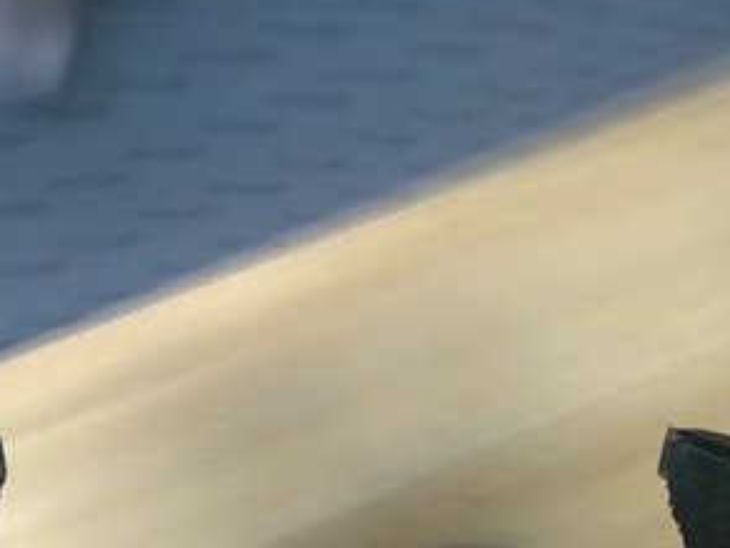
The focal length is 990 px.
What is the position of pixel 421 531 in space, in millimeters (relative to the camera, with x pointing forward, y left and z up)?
(264, -15, -69)

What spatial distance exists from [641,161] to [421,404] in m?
0.123

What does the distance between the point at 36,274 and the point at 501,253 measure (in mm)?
147

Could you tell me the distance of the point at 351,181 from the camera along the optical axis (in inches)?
13.30

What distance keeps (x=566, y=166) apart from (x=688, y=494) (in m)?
0.257

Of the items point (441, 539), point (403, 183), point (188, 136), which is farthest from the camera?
point (403, 183)

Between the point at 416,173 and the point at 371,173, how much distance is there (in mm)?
17

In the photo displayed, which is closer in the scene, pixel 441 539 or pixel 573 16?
pixel 441 539

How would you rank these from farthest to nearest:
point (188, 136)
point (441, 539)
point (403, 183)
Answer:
1. point (403, 183)
2. point (188, 136)
3. point (441, 539)

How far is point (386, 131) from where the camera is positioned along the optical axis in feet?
1.096

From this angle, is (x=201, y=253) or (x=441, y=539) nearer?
(x=441, y=539)

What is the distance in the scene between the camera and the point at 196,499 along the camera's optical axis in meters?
0.272

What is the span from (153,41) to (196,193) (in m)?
0.060

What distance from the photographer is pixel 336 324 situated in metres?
0.309

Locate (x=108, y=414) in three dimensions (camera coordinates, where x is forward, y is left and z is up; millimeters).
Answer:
(290, 77, -42)

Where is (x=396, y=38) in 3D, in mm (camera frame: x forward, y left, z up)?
(315, -9, 71)

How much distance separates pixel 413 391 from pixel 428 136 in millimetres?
96

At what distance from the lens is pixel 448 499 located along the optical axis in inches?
10.64

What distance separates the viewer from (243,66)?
0.289 metres

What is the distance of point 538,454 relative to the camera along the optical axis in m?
0.278

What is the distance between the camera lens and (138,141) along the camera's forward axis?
11.34 inches

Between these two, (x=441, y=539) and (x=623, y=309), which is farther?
(x=623, y=309)

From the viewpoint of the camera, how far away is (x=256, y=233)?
0.332 metres
